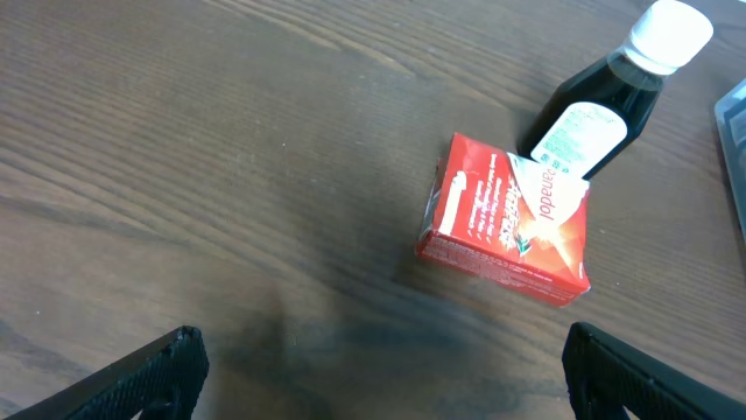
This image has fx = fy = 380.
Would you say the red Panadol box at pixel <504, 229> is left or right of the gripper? right
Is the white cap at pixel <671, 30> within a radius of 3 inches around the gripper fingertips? No.
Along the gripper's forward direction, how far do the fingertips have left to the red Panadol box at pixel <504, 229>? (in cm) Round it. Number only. 10
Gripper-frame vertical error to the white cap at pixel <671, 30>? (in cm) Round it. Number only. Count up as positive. 7
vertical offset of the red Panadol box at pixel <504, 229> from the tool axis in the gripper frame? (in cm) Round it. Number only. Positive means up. -2
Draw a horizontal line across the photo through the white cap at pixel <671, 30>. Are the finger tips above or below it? Below.
